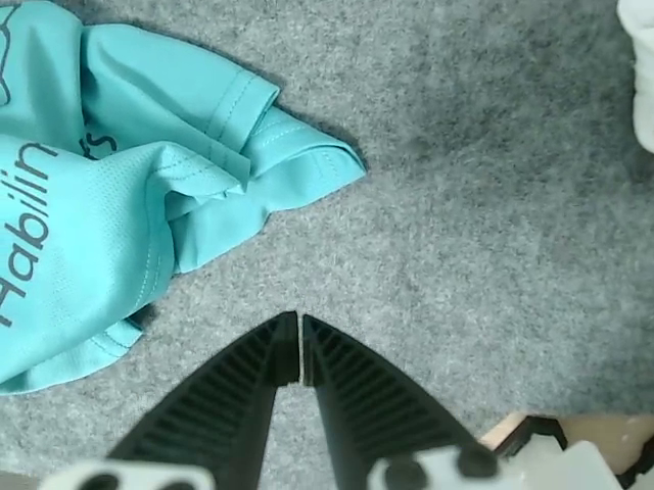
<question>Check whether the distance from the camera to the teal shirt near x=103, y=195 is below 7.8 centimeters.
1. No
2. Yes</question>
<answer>1</answer>
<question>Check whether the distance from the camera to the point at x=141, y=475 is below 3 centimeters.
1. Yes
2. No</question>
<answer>2</answer>
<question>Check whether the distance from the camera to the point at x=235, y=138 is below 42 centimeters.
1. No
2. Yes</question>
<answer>2</answer>
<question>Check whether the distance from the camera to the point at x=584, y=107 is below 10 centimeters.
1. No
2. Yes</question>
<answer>1</answer>
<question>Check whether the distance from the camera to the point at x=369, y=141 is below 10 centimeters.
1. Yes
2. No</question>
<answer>2</answer>
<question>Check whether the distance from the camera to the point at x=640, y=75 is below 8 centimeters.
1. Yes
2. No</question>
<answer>2</answer>
